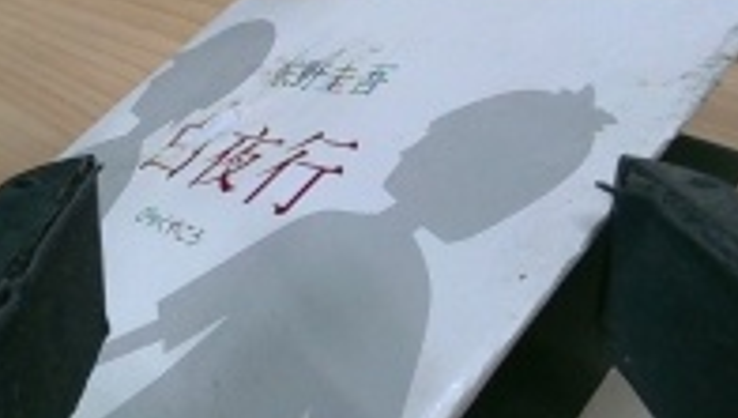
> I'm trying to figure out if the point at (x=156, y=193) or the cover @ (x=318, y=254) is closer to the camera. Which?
The cover @ (x=318, y=254)
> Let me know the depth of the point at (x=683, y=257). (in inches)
3.2 in
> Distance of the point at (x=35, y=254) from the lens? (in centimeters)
7.2 cm
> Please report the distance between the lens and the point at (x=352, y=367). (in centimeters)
9.5 cm
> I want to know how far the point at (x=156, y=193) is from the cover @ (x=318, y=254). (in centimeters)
6.7 cm
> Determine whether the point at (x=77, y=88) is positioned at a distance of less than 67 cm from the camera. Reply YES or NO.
YES
